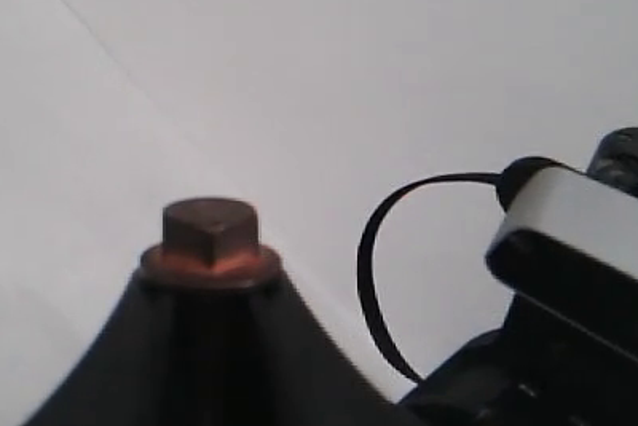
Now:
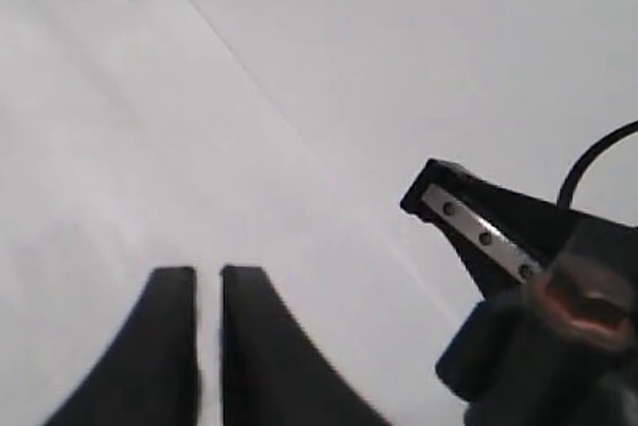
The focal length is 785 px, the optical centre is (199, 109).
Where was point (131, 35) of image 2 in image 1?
out of view
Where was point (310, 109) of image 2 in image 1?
[172, 84]
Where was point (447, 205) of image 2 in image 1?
moved
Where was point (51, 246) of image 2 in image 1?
out of view
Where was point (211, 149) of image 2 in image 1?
[66, 131]
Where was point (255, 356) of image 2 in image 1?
on the gripper
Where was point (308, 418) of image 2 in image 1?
on the gripper
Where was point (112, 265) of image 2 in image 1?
out of view
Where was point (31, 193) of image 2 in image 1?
out of view
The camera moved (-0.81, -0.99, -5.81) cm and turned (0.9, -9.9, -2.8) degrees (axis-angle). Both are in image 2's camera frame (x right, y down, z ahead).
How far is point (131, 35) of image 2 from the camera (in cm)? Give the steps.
In image 1: out of view, so can't triangulate
Depth by eye ≈ 73.8 cm
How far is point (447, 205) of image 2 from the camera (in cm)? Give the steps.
In image 1: it moved, so can't triangulate
Depth by eye ≈ 24.5 cm
